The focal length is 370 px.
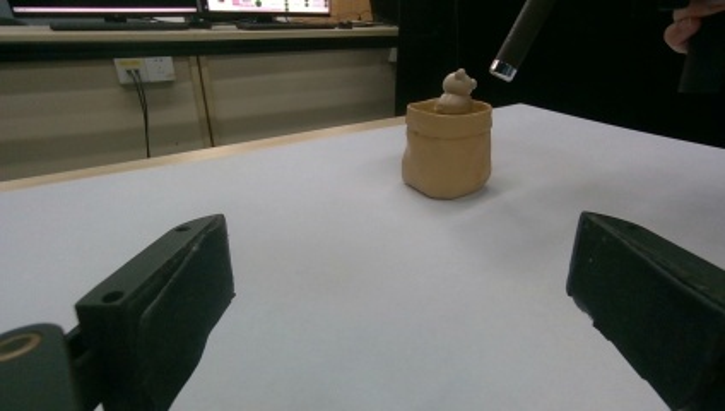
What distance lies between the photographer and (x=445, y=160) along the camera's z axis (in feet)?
1.040

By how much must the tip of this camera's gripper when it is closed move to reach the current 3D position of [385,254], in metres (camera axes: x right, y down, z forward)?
(0.006, 0.027, 0.150)

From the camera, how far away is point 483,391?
170 millimetres

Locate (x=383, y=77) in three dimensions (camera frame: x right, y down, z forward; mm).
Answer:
(96, -589, 1705)

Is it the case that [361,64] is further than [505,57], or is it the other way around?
[361,64]

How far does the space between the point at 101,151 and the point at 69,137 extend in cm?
9.6

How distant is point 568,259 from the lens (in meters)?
0.260

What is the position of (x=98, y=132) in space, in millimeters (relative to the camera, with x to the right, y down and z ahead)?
(-890, -247, 1238)

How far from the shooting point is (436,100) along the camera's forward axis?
357 mm

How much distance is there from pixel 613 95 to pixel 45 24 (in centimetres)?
186.6

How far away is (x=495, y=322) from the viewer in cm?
20.7

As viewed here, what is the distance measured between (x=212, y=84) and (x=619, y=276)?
1.506 metres

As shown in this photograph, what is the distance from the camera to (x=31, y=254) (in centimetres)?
25.5

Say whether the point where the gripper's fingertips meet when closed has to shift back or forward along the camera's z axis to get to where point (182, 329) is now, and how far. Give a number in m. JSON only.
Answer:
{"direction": "back", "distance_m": 0.046}

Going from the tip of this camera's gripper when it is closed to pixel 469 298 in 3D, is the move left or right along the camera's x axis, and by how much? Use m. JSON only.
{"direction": "right", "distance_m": 0.055}

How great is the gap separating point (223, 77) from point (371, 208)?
4.182 feet

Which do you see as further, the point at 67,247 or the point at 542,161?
the point at 542,161

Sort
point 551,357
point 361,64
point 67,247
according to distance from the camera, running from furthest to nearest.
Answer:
point 361,64 → point 67,247 → point 551,357

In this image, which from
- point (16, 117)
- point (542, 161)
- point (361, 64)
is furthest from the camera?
point (361, 64)

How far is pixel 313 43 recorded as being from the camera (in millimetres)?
1430

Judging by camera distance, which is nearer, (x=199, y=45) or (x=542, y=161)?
(x=542, y=161)

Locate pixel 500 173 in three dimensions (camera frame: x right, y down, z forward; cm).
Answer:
(14.5, -3.4, 39.2)

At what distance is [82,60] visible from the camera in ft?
3.726

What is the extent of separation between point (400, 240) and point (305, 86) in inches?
54.84

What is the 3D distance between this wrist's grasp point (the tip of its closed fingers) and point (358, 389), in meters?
0.096

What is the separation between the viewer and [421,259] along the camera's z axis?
0.259 m

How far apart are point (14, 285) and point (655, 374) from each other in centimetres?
31.5
